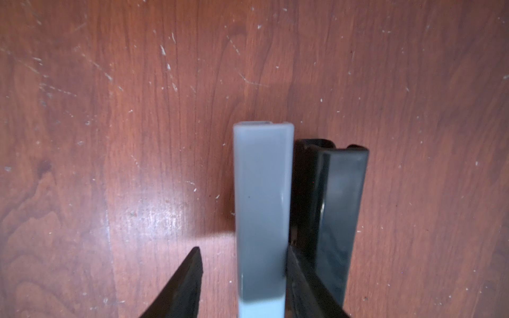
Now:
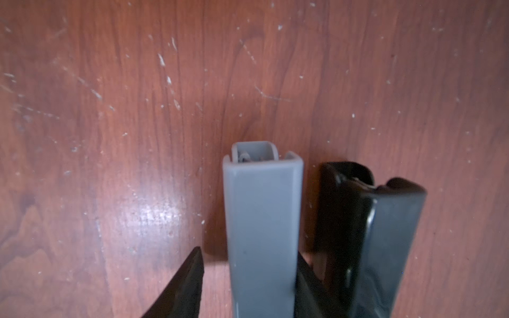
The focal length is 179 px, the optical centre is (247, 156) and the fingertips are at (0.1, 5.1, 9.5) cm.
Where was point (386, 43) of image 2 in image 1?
[345, 42]
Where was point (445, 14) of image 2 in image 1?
[391, 20]
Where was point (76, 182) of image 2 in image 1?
[87, 151]
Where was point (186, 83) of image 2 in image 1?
[183, 69]
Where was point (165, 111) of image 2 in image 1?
[164, 92]
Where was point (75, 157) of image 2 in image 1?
[87, 129]
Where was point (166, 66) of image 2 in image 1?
[166, 55]
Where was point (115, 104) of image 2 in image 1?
[124, 85]
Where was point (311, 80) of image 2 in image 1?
[286, 70]
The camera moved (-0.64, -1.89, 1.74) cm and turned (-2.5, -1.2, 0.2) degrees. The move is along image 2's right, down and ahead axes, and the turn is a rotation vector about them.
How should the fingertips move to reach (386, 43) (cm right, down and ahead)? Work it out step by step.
In image 1: (345, 42)
Lens distortion: small
Without the rotation = (345, 42) rotated by (2.5, 1.2, -0.2) degrees = (353, 29)
Shift in x = 353 - 386 = -33 px
Pixels from centre = 353 - 247 = 106 px
Depth = (focal length * move right - pixels from centre * move ahead) / shift = (179 * (-0.64) - 106 * 1.74) / (-33) = (-114.56 - 184.44) / (-33) = -299 / (-33) = 9.1 cm
Right of the camera: about 7.1 cm
Down from the camera: about -5.4 cm
From the fingertips = (right, down, depth) - fingertips = (7.1, -5.4, 9.1) - (0.1, 5.1, 9.5) = (7.0, -10.5, -0.4) cm
Between the fingers? no
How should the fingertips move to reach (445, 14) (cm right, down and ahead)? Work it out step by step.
In image 1: (391, 20)
Lens distortion: small
Without the rotation = (391, 20) rotated by (2.5, 1.2, -0.2) degrees = (402, 4)
Shift in x = 402 - 445 = -43 px
Pixels from centre = 402 - 247 = 155 px
Depth = (focal length * move right - pixels from centre * move ahead) / shift = (179 * (-0.64) - 155 * 1.74) / (-43) = (-114.56 - 269.7) / (-43) = -384.26 / (-43) = 8.9 cm
Right of the camera: about 9.8 cm
Down from the camera: about -6.7 cm
From the fingertips = (right, down, depth) - fingertips = (9.8, -6.7, 8.9) - (0.1, 5.1, 9.5) = (9.7, -11.8, -0.6) cm
Between the fingers? no
